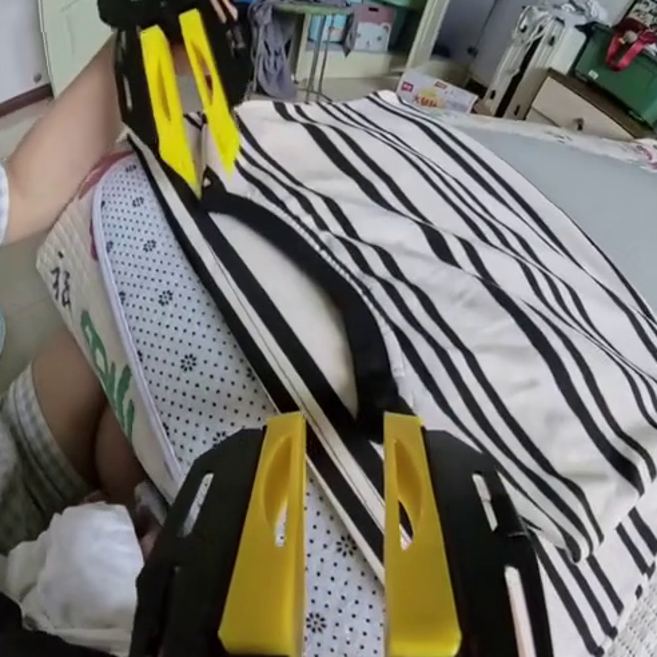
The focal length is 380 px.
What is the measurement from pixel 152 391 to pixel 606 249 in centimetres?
58.3

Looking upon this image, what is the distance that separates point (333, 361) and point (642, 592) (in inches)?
13.11

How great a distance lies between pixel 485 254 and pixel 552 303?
0.080 m

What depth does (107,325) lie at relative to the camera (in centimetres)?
31.7

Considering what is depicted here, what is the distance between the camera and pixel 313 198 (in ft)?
1.179

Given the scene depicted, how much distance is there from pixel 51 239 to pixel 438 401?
1.568ft

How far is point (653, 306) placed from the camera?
409 mm

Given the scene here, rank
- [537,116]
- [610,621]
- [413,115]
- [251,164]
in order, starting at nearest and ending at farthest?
[610,621], [251,164], [413,115], [537,116]

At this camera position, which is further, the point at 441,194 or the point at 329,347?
the point at 441,194

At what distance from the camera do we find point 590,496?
0.208 meters

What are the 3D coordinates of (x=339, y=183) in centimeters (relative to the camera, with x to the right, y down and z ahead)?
(1.1, -15.4, 39.6)

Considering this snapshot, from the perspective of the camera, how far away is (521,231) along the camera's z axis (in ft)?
1.344

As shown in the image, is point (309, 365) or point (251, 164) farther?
point (251, 164)

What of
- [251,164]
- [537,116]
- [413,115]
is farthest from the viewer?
[537,116]

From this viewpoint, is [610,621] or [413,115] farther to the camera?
[413,115]

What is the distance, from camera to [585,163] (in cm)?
71.3

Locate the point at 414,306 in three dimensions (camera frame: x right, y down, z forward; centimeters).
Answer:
(6.5, -1.8, 28.8)

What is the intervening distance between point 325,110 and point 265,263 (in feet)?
1.112

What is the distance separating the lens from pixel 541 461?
22.6 cm

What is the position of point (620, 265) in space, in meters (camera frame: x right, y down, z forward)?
(0.402, -0.113, 0.444)

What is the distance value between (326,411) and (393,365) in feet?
0.176

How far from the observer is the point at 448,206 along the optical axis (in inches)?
15.82

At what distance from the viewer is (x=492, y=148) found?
0.571m
